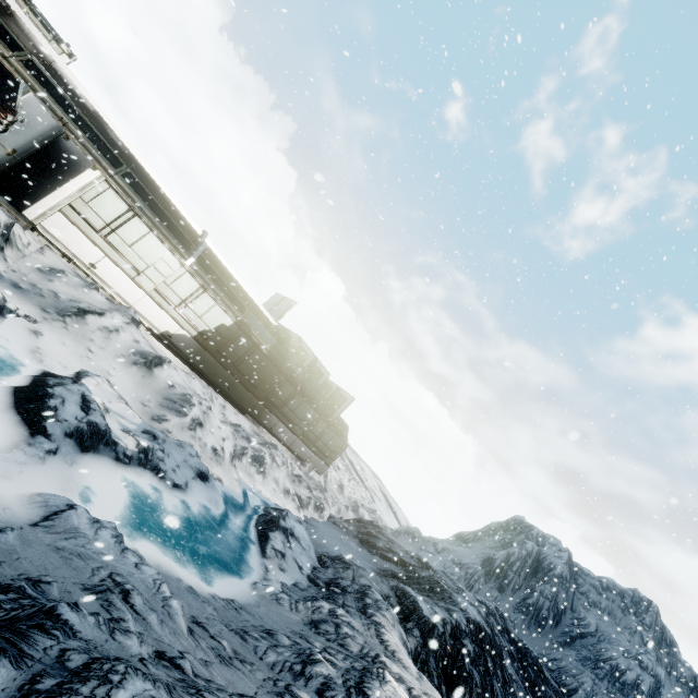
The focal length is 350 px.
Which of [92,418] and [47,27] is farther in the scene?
[47,27]

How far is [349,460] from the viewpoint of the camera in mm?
45281

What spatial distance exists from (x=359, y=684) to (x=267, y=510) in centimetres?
758

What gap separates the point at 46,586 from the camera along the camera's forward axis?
2.87m

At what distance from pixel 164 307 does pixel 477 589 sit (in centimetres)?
2900

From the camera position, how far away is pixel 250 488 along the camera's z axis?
12297 millimetres

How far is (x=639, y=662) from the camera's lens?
20.5 meters

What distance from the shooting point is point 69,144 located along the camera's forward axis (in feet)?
36.8

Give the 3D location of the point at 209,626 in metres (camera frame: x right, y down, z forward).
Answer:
(-1.66, 3.31, 4.16)

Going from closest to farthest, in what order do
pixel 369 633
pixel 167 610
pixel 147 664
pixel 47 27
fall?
pixel 147 664 → pixel 167 610 → pixel 369 633 → pixel 47 27

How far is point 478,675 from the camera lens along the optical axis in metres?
9.66

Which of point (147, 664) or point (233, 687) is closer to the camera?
point (147, 664)

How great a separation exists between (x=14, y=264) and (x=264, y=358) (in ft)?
31.7

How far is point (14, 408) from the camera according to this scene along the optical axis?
5.22 m

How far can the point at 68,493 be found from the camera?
4863mm

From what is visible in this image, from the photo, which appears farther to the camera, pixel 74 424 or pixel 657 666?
pixel 657 666

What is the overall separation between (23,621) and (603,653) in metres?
31.0

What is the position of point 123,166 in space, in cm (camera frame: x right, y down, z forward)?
(-829, -672, 1284)

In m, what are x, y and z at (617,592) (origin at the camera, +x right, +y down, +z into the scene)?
(21.17, 19.20, 27.48)

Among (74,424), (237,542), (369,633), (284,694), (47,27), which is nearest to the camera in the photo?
(284,694)

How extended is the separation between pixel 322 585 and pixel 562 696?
65.9 feet

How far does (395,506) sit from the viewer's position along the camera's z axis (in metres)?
57.0

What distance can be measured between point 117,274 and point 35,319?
5388 millimetres
